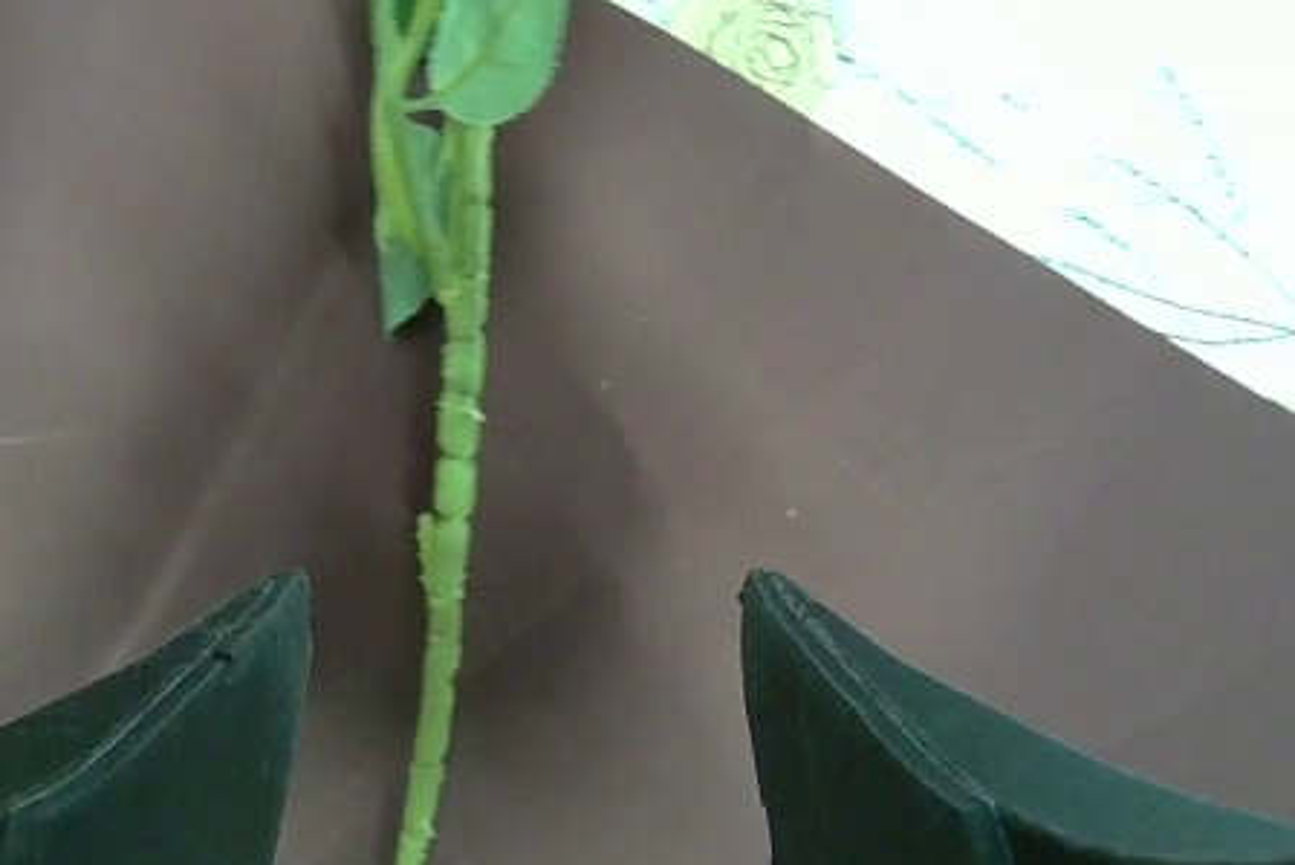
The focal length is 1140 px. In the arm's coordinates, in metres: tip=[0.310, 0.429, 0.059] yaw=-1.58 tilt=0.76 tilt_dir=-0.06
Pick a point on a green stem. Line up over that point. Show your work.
Green stem: at (446, 530)
Where the gripper would land: (515, 540)
Gap right in the picture: about -0.011 m
Gap up in the picture: about 0.004 m
Picture right, in the arm's axes = (cos(yaw), sin(yaw)) = (cos(-1.58), sin(-1.58)) = (-0.009, -1.000)
Picture up, in the arm's axes = (-sin(yaw), cos(yaw)) = (1.000, -0.009)
Move = gap right * picture right + gap up * picture up = -0.011 * (-0.009, -1.000) + 0.004 * (1.000, -0.009) = (0.004, 0.011) m
New position = tip + move = (0.310, 0.429) + (0.004, 0.011) = (0.314, 0.440) m
Length of the move = sqrt(0.004^2 + 0.011^2) = 0.012 m
Lined up before the move (within 0.02 m)? 0.012 < 0.02, so yes
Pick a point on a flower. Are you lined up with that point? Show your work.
Flower: at (758, 18)
Where the gripper would land: (515, 540)
Gap right in the picture: about 0.038 m
Gap up in the picture: about 0.082 m
Picture right, in the arm's axes = (cos(yaw), sin(yaw)) = (cos(-1.58), sin(-1.58)) = (-0.009, -1.000)
Picture up, in the arm's axes = (-sin(yaw), cos(yaw)) = (1.000, -0.009)
Move = gap right * picture right + gap up * picture up = 0.038 * (-0.009, -1.000) + 0.082 * (1.000, -0.009) = (0.082, -0.039) m
New position = tip + move = (0.310, 0.429) + (0.082, -0.039) = (0.392, 0.390) m
Length of the move = sqrt(0.082^2 + (-0.039)^2) = 0.091 m
Lined up (within 0.02 m)? 0.091 >= 0.02, so no
